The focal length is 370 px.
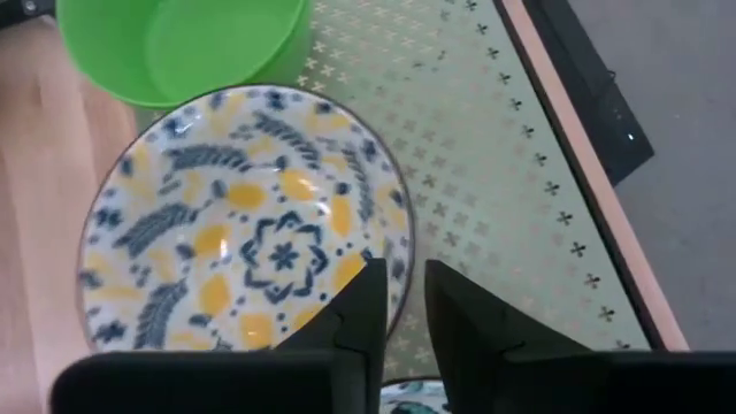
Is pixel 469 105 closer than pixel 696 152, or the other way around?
pixel 469 105

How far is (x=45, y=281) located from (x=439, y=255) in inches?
14.14

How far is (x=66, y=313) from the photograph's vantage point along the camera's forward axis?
13.16 inches

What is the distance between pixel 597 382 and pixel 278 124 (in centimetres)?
13.4

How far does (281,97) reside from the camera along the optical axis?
5.50 inches

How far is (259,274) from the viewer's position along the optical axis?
15.8 cm

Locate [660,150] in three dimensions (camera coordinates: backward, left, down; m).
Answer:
(-1.069, -0.834, -0.177)

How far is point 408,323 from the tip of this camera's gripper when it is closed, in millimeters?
208

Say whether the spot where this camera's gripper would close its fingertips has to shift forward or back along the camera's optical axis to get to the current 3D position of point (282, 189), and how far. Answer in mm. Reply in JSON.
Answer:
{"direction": "forward", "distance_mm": 51}

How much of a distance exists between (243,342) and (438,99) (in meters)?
0.262

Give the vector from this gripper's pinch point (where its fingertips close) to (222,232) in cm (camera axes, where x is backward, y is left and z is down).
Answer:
(-5.1, 7.4, -0.9)

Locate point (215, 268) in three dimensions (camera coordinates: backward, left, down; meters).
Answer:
(-0.159, 0.066, 0.024)

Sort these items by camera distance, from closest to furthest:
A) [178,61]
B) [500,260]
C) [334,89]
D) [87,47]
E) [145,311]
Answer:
[145,311] < [87,47] < [178,61] < [500,260] < [334,89]

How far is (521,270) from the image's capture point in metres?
0.302

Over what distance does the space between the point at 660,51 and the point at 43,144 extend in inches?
57.50

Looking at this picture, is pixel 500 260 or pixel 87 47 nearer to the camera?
pixel 87 47

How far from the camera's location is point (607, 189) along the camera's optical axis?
0.981 ft

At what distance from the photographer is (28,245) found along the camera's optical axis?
0.349 metres

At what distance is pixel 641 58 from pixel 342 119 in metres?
1.344

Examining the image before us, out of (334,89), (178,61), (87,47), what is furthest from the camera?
(334,89)

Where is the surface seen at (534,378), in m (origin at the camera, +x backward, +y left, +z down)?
(-0.049, -0.021, 0.022)

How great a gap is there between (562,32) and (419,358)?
0.699 m

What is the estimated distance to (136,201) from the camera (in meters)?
0.144

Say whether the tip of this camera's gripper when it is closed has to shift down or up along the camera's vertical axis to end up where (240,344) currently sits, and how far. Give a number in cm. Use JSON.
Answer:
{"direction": "down", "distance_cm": 3.5}

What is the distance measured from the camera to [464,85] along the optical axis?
333 mm

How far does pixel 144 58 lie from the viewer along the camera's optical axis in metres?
0.211

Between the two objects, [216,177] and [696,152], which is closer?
[216,177]
